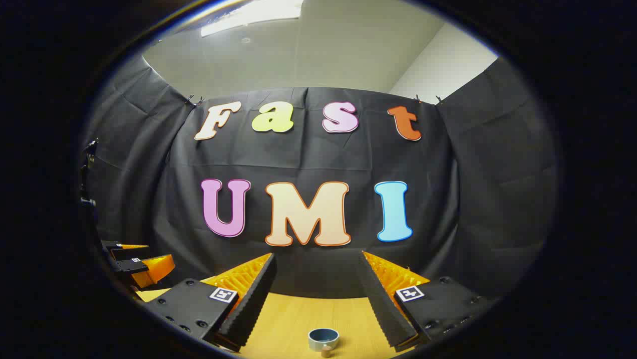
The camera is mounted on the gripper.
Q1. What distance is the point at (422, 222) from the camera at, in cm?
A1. approximately 58.6 centimetres

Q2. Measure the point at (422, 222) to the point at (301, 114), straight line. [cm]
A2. approximately 85.3 centimetres

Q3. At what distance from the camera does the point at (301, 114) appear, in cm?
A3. approximately 79.5 centimetres

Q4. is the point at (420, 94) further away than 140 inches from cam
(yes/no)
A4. no

